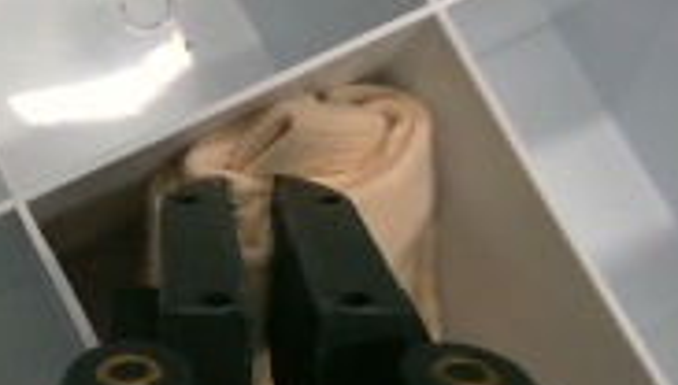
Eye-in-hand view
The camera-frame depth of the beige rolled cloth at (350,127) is 9.7cm.
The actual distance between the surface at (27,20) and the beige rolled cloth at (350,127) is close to 8.5cm.
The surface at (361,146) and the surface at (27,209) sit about 4.1cm from each other.
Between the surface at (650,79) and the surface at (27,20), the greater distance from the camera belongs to the surface at (650,79).
